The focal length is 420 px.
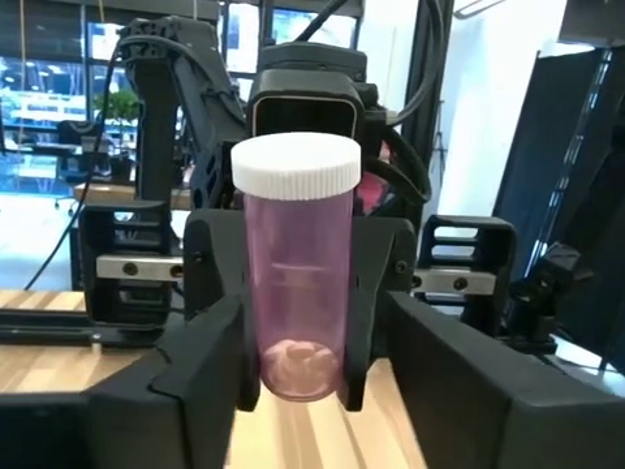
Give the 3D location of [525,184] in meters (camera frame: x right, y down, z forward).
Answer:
(1.472, -0.349, 3.064)

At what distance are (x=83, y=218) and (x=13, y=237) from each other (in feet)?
12.634

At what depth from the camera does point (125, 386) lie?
2.30 inches

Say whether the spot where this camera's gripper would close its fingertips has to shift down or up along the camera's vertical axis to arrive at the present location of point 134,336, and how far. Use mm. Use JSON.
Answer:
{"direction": "down", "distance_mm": 122}

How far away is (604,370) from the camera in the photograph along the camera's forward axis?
258.6 centimetres

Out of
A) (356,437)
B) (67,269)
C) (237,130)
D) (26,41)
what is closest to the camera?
(237,130)

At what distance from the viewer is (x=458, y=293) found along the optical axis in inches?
7.55

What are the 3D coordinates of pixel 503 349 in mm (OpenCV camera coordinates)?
(33, 20, 76)

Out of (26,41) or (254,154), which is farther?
(26,41)

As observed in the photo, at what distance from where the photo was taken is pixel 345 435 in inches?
18.35

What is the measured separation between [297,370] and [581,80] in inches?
129.44

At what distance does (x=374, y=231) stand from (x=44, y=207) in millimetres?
4534

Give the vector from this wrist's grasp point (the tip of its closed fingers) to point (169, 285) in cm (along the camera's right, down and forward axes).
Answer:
(-6.4, 0.3, 7.4)

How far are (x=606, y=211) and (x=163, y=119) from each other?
59.1 centimetres

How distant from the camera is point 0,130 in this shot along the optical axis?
11.414 feet

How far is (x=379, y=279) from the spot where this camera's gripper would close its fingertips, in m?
0.047

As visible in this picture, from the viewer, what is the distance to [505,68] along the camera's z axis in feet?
11.768

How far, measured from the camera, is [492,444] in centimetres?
6.4

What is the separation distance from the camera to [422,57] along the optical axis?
561mm

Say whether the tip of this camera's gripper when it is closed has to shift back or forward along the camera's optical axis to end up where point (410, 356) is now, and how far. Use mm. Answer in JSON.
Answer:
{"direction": "back", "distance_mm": 18}

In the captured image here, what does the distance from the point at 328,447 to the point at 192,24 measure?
0.448m

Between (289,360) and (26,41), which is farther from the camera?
(26,41)

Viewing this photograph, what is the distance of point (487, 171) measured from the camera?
12.186 feet

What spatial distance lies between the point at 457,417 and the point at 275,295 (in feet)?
0.145

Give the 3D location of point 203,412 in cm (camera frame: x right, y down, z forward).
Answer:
(-1.8, 2.9, 6.7)

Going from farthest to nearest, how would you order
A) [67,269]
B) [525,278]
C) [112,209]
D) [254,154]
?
1. [67,269]
2. [525,278]
3. [112,209]
4. [254,154]

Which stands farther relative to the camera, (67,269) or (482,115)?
(482,115)
